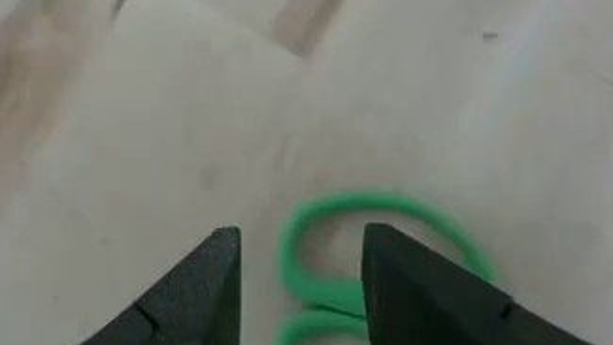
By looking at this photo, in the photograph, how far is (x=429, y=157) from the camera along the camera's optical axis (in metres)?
0.144

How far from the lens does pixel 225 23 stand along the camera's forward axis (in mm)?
137

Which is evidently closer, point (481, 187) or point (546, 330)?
point (546, 330)

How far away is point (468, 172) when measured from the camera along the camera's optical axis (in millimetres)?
146

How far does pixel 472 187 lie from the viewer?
0.146m

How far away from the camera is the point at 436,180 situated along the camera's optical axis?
145 mm

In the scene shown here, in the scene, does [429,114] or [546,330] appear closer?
[546,330]

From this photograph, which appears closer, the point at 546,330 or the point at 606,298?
the point at 546,330

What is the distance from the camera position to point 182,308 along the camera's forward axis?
7.3 cm

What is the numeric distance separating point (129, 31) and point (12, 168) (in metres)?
0.041

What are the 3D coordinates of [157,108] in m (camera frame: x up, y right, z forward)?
(0.015, -0.034, 0.136)

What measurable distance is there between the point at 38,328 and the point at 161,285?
0.072 m

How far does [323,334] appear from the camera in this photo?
0.143 metres

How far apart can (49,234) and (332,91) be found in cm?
7.2

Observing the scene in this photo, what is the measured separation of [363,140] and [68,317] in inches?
3.07

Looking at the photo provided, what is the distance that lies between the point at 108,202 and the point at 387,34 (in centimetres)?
7.4

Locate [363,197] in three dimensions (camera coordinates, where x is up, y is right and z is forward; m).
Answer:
(-0.005, 0.012, 0.141)

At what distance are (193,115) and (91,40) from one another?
29 mm

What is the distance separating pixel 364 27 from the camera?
0.463ft

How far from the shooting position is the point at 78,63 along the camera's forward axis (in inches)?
5.23

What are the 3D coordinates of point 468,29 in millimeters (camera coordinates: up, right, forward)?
(33, 37, 144)
